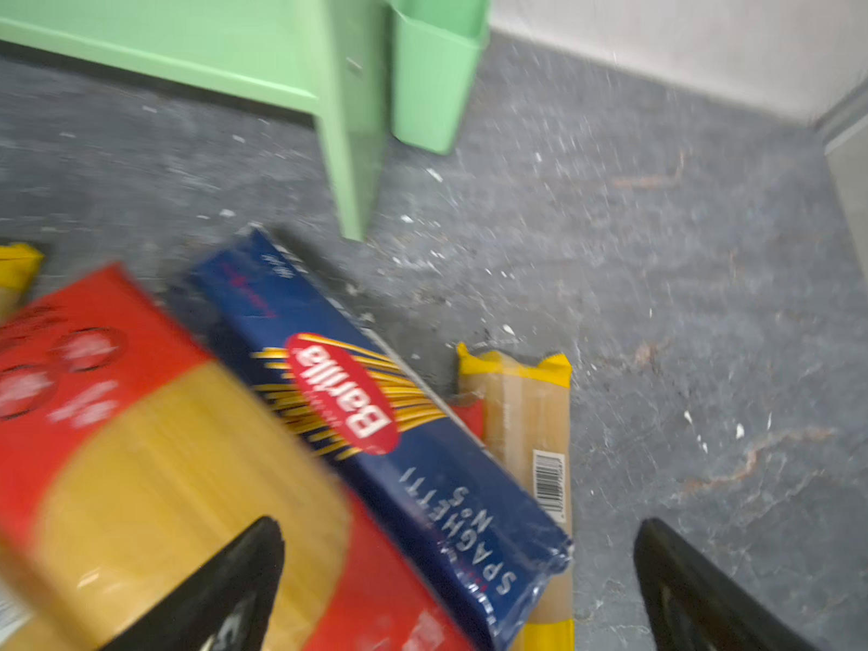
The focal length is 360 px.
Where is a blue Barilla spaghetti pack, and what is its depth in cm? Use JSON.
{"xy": [471, 530], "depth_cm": 17.8}
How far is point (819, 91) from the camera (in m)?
0.470
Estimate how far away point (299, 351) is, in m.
0.206
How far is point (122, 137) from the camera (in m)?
0.284
